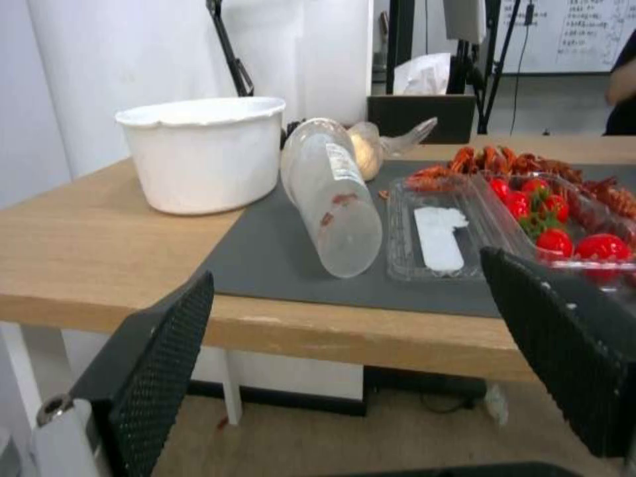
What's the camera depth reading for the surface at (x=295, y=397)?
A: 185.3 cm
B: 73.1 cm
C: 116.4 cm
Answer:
C
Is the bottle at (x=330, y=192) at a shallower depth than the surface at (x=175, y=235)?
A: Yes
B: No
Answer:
A
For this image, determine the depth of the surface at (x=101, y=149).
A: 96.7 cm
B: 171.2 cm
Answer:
A
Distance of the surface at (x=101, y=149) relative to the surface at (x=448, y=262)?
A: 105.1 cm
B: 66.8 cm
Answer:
A
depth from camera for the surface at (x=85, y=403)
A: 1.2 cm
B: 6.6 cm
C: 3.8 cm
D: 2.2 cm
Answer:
B
